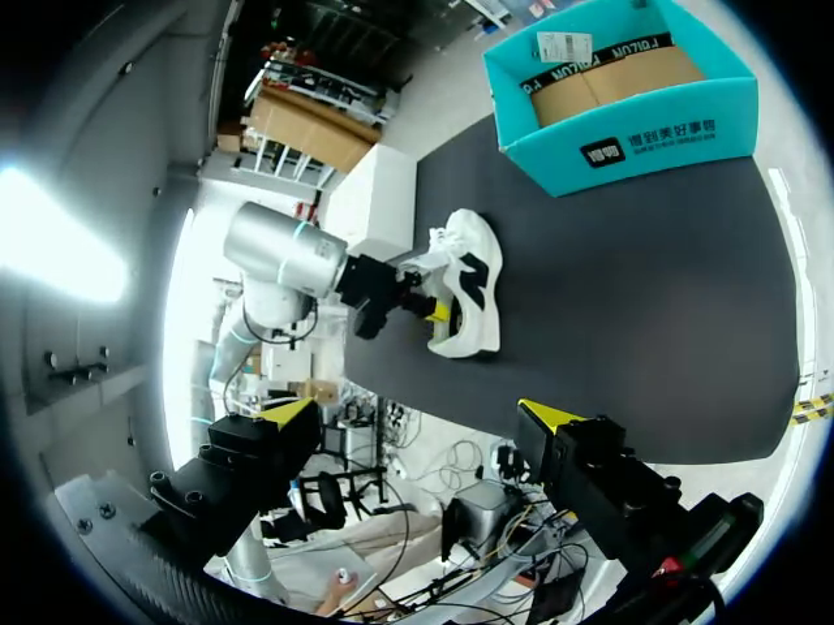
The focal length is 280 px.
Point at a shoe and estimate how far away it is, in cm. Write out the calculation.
Location: (464, 261)
Edge pixels: (445, 228), (479, 351)
Size in the image = sqrt((479 - 445)^2 + (351 - 228)^2) = 128 px
True size ≈ 23.5 cm
Depth = focal length * true size / size in the image = 280 * 23.5 / 128 = 51.4 cm
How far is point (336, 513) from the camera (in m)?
1.812
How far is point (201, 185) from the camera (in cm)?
369.1
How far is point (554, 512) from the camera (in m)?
0.785
